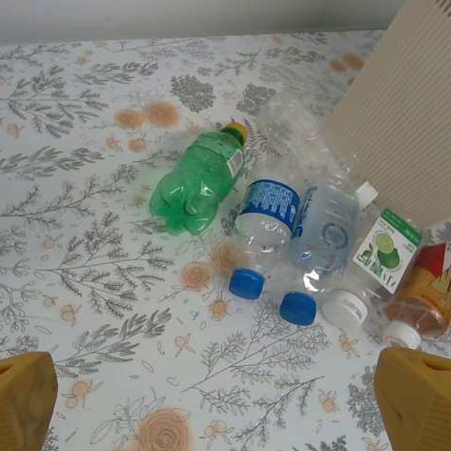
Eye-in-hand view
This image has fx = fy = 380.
Compared with the jaws, the green plastic bottle is off to the left.
The camera depth at the green plastic bottle is 329mm.
